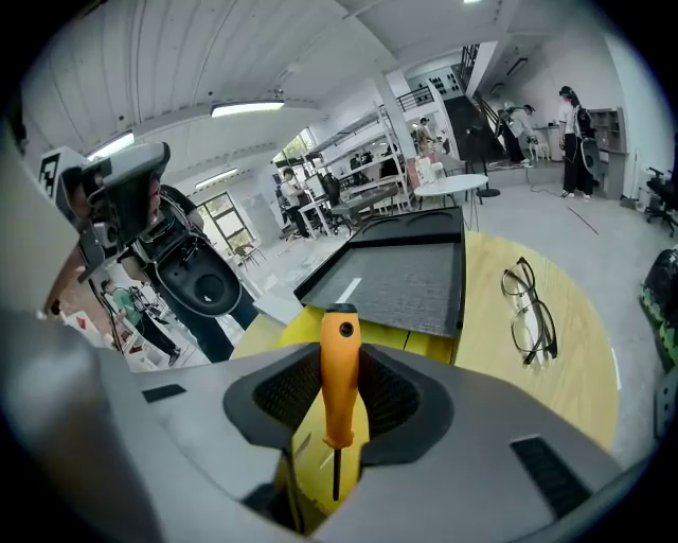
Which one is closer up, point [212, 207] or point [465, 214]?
point [465, 214]
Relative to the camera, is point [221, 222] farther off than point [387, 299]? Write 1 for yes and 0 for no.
1
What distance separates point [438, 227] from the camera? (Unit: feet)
0.7
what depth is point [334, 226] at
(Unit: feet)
11.3
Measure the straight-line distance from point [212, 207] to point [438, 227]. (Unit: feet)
23.4
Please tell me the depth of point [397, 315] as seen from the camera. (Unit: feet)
0.5
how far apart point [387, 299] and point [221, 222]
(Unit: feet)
22.9
